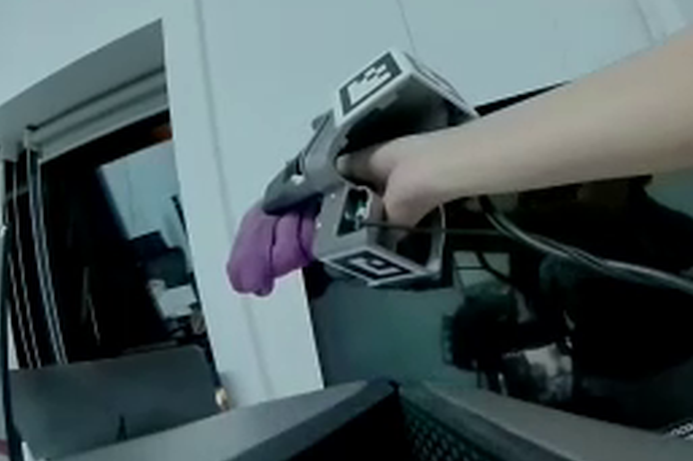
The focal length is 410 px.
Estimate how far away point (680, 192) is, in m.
0.364
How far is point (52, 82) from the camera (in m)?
0.983
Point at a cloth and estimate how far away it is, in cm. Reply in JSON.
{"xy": [276, 246], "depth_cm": 33.2}
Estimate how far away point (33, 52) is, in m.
0.995
